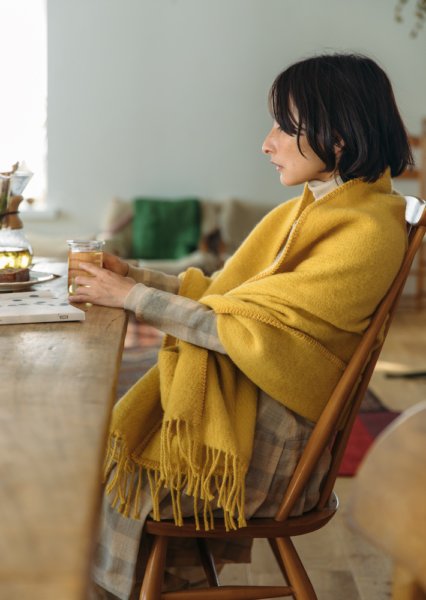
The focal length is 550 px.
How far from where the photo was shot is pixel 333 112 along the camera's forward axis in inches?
37.0

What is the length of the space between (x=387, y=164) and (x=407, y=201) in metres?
0.08

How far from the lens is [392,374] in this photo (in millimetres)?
2906

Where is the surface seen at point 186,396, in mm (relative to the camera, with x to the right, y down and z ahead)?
(-40, 143, 821)

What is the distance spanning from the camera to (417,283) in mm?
4445

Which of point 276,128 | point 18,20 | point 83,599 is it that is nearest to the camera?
point 83,599

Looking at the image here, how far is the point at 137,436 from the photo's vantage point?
2.83 ft

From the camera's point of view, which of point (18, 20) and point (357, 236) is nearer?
point (357, 236)

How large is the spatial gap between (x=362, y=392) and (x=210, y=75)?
360 cm

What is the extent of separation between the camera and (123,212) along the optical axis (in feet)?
12.7

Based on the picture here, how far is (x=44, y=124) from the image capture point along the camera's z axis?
409cm

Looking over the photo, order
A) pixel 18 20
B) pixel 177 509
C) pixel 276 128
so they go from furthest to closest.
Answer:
pixel 18 20, pixel 276 128, pixel 177 509

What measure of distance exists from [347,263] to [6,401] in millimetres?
534

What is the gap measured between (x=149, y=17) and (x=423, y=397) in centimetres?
315

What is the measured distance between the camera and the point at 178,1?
3924 millimetres

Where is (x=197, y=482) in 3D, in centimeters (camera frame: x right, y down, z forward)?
(-2, 26, 79)

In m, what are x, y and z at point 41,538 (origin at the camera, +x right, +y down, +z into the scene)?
(-0.10, 0.14, 0.31)

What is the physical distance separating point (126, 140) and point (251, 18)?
126 centimetres

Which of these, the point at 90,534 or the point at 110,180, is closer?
the point at 90,534

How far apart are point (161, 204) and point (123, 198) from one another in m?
0.46

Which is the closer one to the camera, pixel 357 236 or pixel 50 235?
pixel 357 236

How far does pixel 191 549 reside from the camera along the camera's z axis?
1244 mm

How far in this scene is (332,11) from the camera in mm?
4039
